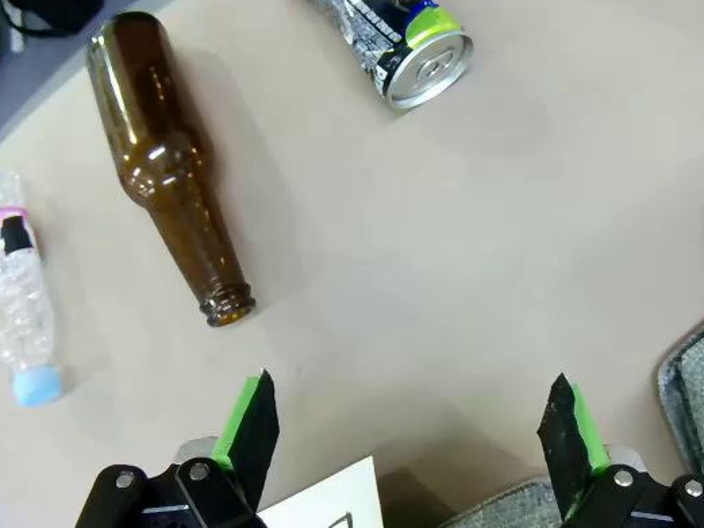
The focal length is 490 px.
**Question:** Could you estimate how far pixel <538, 396> is from the camera? Roughly is fine. Write numbers in words.
**Answer:** Twenty-one centimetres

**Question:** What's the straight distance from pixel <146, 447> over to pixel <538, 396>? Roughly is fine. Write numbers in words.
**Answer:** Twenty centimetres

**Question:** Compute the depth of pixel <52, 412> in camera coordinates. Roughly is fine. Write numbers in words.
**Answer:** Twenty-five centimetres

**Question:** What distance separates pixel <230, 496> from the camera? Roughly is fine. Write numbers in words.
**Answer:** Nine centimetres

**Question:** Let me know the depth of pixel <146, 447>. Roughly is fine. Write numbers in words.
**Answer:** Twenty-four centimetres

**Question:** Please tell me whether pixel <629, 484> or pixel <238, 431> is farther from the camera.
**Answer:** Pixel <238, 431>

**Question:** what depth is pixel <222, 467> at
Roughly is fine. Write numbers in words.
**Answer:** Ten centimetres

